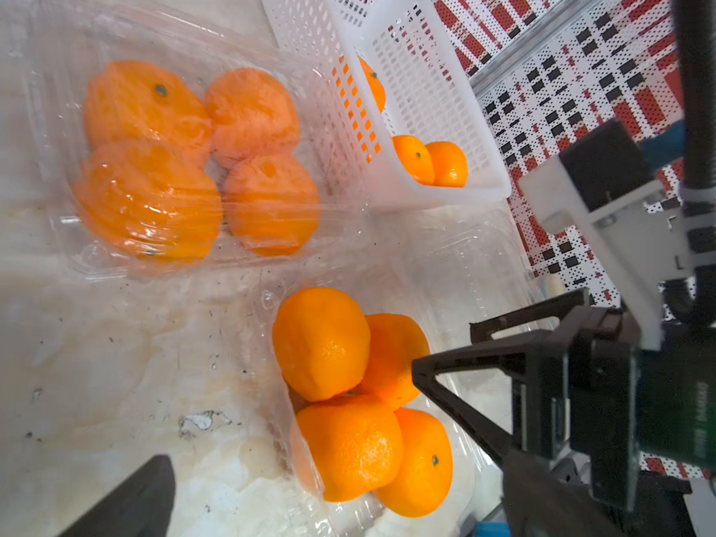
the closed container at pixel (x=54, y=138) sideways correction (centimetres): left 17.7
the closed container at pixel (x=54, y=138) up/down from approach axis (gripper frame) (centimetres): up 6.6
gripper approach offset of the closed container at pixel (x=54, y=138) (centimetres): 16.6
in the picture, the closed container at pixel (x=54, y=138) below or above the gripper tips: above
